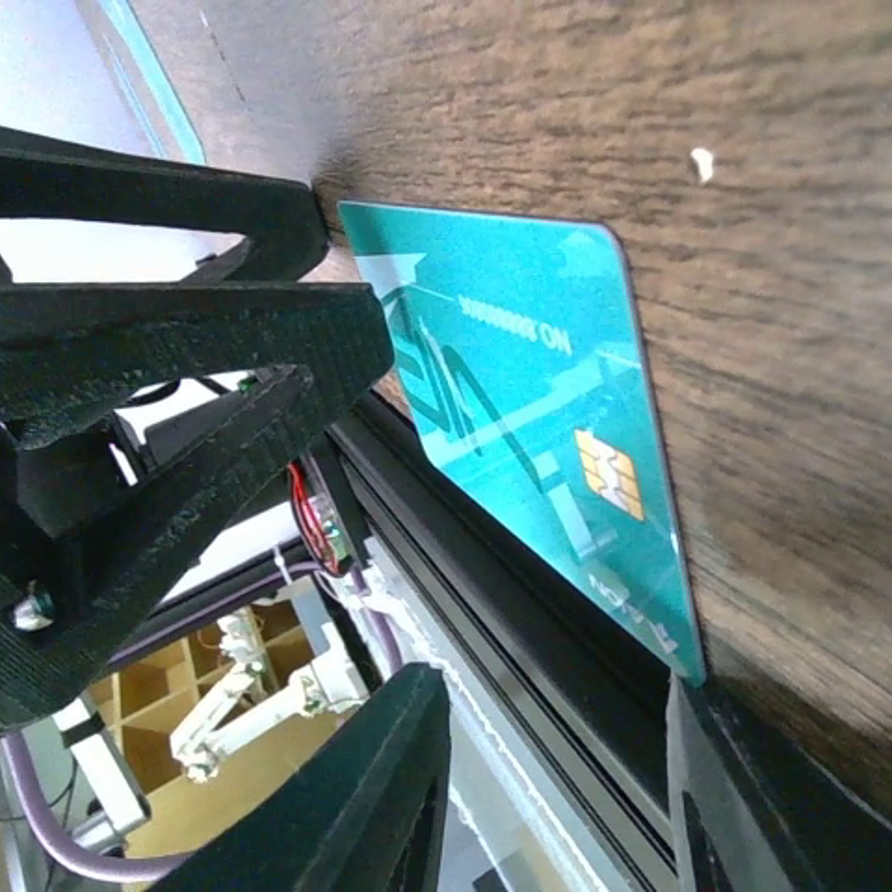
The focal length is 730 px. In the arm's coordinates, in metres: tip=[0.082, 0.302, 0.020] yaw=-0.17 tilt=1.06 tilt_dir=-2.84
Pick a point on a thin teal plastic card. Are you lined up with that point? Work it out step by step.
Thin teal plastic card: pixel (521, 367)
Where the gripper would land if lowered straight down: (631, 663)
Offset right in the image ≈ -0.026 m
Offset up in the image ≈ 0.035 m
Image right, in the arm's axes = (cos(yaw), sin(yaw)) = (cos(-0.17), sin(-0.17)) = (0.986, -0.169)
Image up, in the arm's axes = (-sin(yaw), cos(yaw)) = (0.169, 0.986)
Move = offset right × image right + offset up × image up = -0.026 × (0.986, -0.169) + 0.035 × (0.169, 0.986) = (-0.020, 0.039) m
Target = tip + move = (0.082, 0.302) + (-0.020, 0.039) = (0.062, 0.341) m
Distance to move = √((-0.020)² + 0.039²) = 0.044 m
Lined up (within 0.02 m)? 0.044 ≥ 0.02, so no
